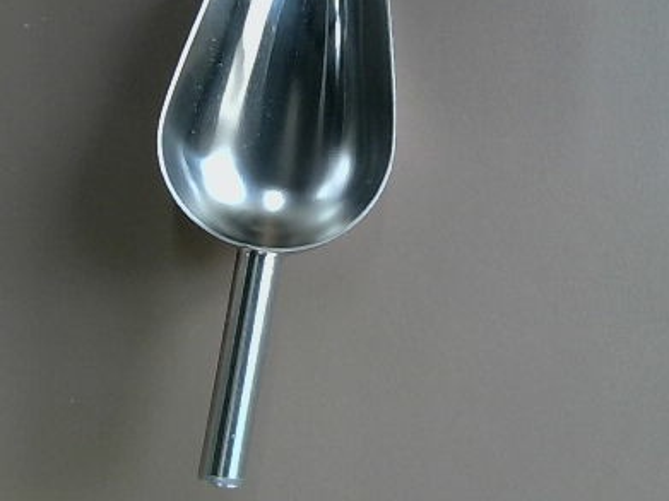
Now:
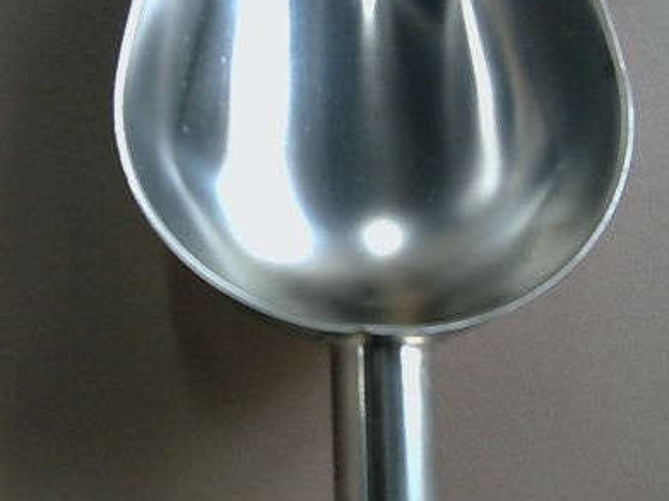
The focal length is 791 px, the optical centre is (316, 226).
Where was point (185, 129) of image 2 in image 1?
[193, 132]
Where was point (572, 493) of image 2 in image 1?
[349, 329]
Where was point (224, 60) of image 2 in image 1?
[219, 92]
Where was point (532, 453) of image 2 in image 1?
[335, 307]
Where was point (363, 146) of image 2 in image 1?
[276, 147]
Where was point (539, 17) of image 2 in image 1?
[372, 104]
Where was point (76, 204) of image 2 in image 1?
[139, 137]
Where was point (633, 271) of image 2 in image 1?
[409, 231]
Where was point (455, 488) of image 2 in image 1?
[294, 314]
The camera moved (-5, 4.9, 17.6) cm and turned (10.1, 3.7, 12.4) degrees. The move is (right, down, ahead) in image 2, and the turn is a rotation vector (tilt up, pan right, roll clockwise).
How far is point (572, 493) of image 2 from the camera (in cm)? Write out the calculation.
In image 1: (349, 329)
Lens distortion: small
With the camera's turn undone = (349, 329) rotated by (-10.1, -3.7, -12.4) degrees = (336, 470)
Shift in x = 336 - 572 = -236 px
Pixels from centre = 336 - 316 = 20 px
Depth = (focal length * move right - pixels from centre * move ahead) / shift = (791 * (-5) - 20 * 17.6) / (-236) = (-3955 - 352) / (-236) = -4307 / (-236) = 18.2 cm
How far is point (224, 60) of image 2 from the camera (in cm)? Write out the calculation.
In image 1: (219, 92)
Lens distortion: small
With the camera's turn undone = (219, 92) rotated by (-10.1, -3.7, -12.4) degrees = (157, 260)
Shift in y = 260 - 60 = 200 px
Pixels from centre = 260 - 226 = 34 px
Depth = (focal length * move down - pixels from centre * move ahead) / shift = (791 * 4.9 - 34 * 17.6) / 200 = (3875.9 - 598.4) / 200 = 3277.5 / 200 = 16.4 cm
